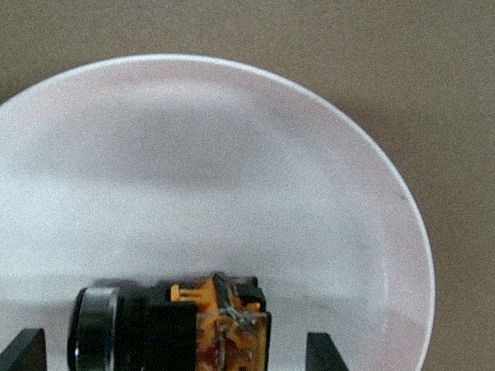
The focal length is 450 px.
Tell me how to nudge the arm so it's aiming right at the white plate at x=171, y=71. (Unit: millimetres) Left: 1 mm; up: 97 mm.
